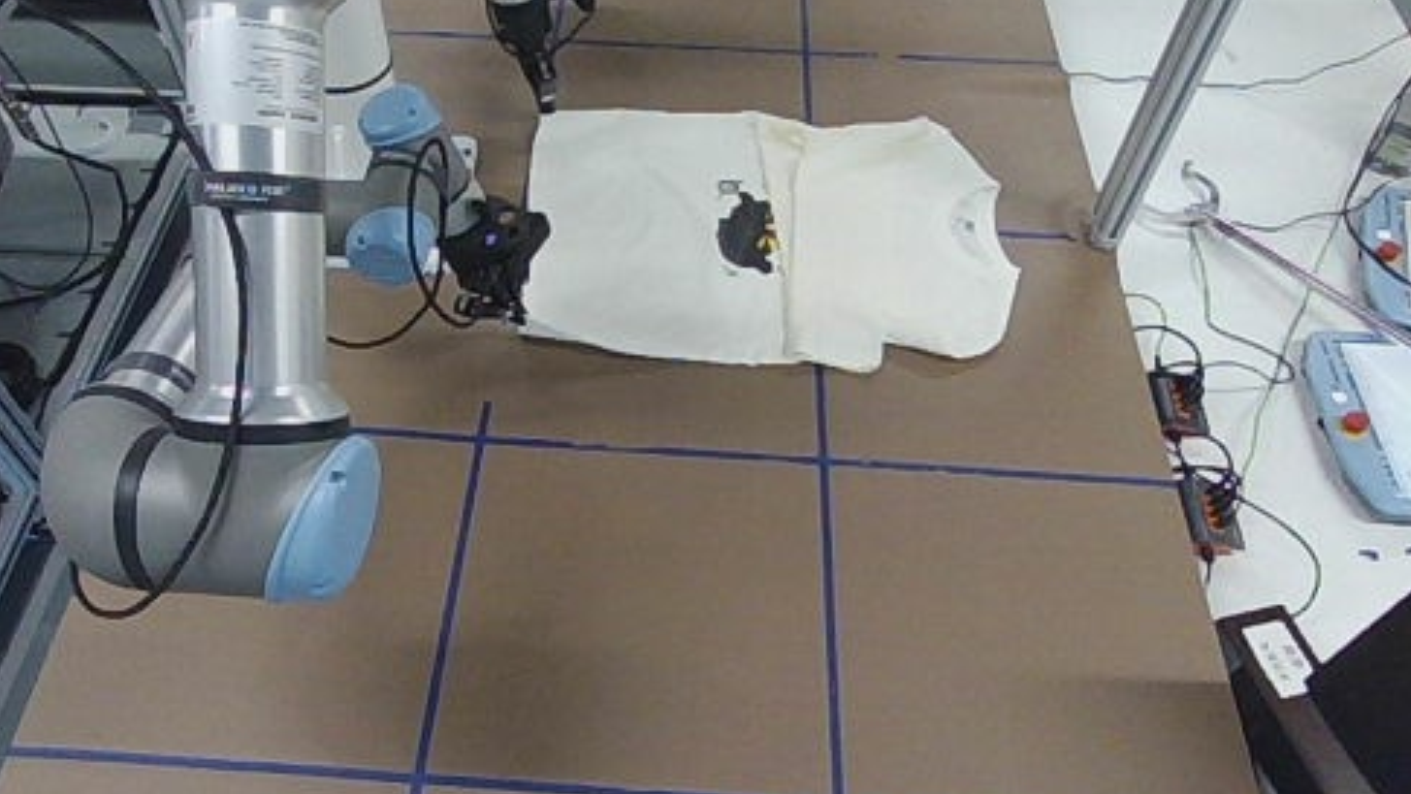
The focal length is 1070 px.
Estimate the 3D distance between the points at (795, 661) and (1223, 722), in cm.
42.1
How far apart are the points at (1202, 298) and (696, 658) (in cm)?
98.1
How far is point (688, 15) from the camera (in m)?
1.770
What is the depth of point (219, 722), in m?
1.057
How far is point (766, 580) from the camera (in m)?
1.151
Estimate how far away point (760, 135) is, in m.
1.574
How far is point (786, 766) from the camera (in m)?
1.034
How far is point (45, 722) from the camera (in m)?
1.056
